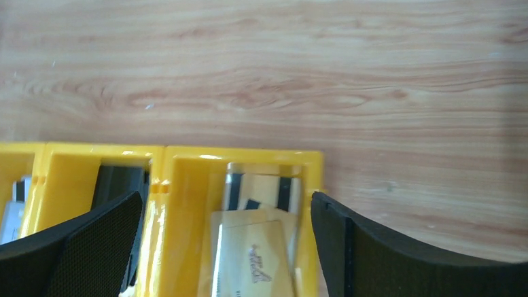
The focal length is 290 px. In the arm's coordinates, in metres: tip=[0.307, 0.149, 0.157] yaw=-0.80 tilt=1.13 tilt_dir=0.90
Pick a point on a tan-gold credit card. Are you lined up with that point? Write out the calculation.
Tan-gold credit card: at (253, 258)
Going straight down, the gripper lands at: (267, 215)
Error right in the picture ≈ -0.014 m
Error up in the picture ≈ -0.039 m
Picture right, in the arm's axes = (cos(yaw), sin(yaw)) = (cos(-0.80), sin(-0.80)) = (0.697, -0.717)
Picture up, in the arm's axes = (-sin(yaw), cos(yaw)) = (0.717, 0.697)
Move = error right * picture right + error up * picture up = -0.014 * (0.697, -0.717) + (-0.039) * (0.717, 0.697) = (-0.038, -0.017) m
Target = tip + move = (0.307, 0.149) + (-0.038, -0.017) = (0.269, 0.132) m
Distance to move = sqrt((-0.038)^2 + (-0.017)^2) = 0.042 m
Lined up (within 0.02 m)? 0.042 >= 0.02, so no
